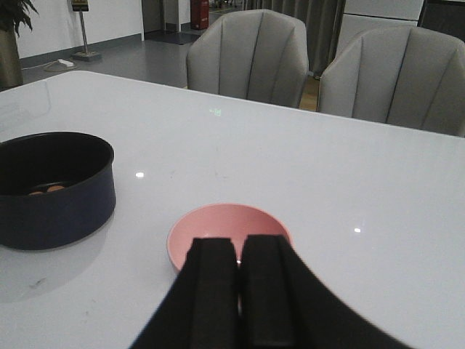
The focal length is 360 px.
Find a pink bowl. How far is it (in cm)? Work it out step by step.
Position in the image: (233, 221)
Opposite edges: (167, 241), (281, 224)
Apparent size = sqrt((281 - 167)**2 + (241 - 224)**2) = 115 px
True size ~ 13.1 cm
Distance = focal length * true size / apparent size = 360 * 13.1 / 115 = 41.0 cm
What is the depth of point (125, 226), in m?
0.485
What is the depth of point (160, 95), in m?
0.953
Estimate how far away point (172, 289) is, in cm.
8.7
